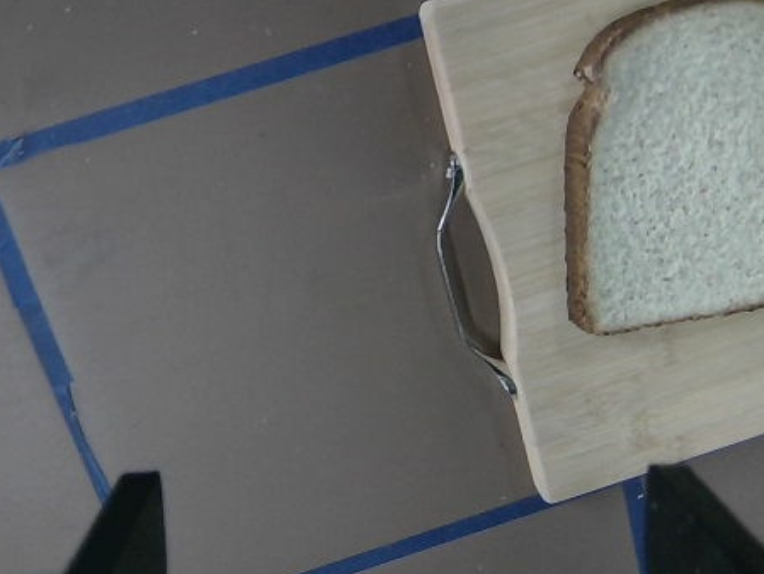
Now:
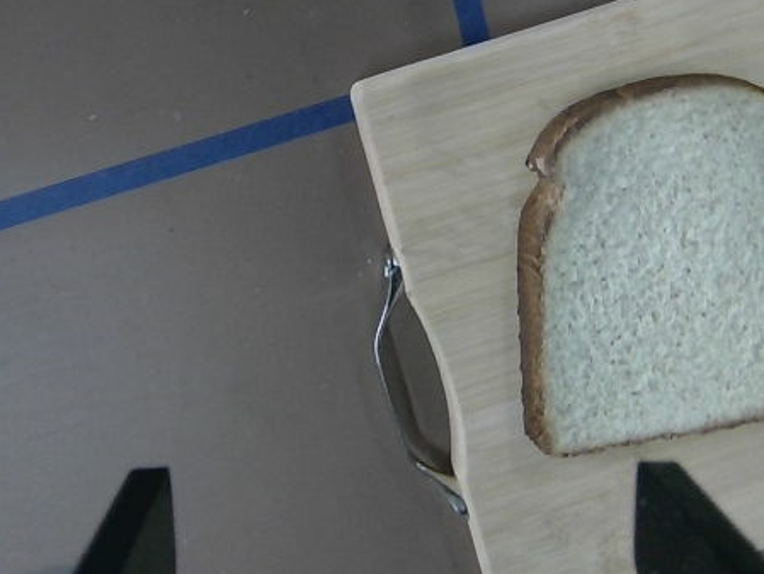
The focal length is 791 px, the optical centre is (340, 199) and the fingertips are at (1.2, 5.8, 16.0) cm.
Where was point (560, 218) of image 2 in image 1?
[605, 119]
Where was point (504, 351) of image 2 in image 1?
[552, 243]
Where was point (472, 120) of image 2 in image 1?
[527, 33]
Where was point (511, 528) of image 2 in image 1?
[554, 406]
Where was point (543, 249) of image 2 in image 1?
[590, 147]
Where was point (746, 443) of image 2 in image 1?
[762, 331]
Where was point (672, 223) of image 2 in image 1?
[702, 125]
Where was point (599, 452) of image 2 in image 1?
[635, 331]
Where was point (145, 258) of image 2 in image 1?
[237, 160]
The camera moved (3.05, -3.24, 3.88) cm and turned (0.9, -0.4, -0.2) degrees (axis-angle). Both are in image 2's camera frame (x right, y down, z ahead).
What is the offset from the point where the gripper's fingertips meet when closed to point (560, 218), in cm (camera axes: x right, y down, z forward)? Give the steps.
Same point in image 1: (605, 119)
Lens distortion: small
Without the rotation = (605, 119) rotated by (-0.9, 0.4, 0.2) degrees = (611, 132)
Shift in y = 132 - 218 = -86 px
Pixels from centre = 132 - 199 = -67 px
Depth = (focal length * move down - pixels from centre * move ahead) / shift = (791 * (-3.24) - (-67) * 3.88) / (-86) = (-2562.84 - (-259.96)) / (-86) = -2302.88 / (-86) = 26.8 cm
Right of the camera = (x - centre x) * depth / focal length = (560 - 340) * 26.8 / 791 = 7.5 cm
Down from the camera = (y - centre y) * depth / focal length = (218 - 199) * 26.8 / 791 = 0.6 cm
From the fingertips = (right, down, depth) - fingertips = (7.5, 0.6, 26.8) - (1.2, 5.8, 16.0) = (6.3, -5.2, 10.8) cm
Is that point where the fingertips would close? no
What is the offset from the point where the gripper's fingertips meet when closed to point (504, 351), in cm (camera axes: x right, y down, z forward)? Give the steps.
Same point in image 1: (552, 243)
Lens distortion: small
Without the rotation = (552, 243) rotated by (-0.9, 0.4, 0.2) degrees = (558, 256)
Shift in y = 256 - 351 = -95 px
Pixels from centre = 256 - 199 = 57 px
Depth = (focal length * move down - pixels from centre * move ahead) / shift = (791 * (-3.24) - 57 * 3.88) / (-95) = (-2562.84 - 221.16) / (-95) = -2784 / (-95) = 29.3 cm
Right of the camera = (x - centre x) * depth / focal length = (504 - 340) * 29.3 / 791 = 6.1 cm
Down from the camera = (y - centre y) * depth / focal length = (351 - 199) * 29.3 / 791 = 5.6 cm
From the fingertips = (right, down, depth) - fingertips = (6.1, 5.6, 29.3) - (1.2, 5.8, 16.0) = (4.9, -0.2, 13.3) cm
Is that point where the fingertips would close? no
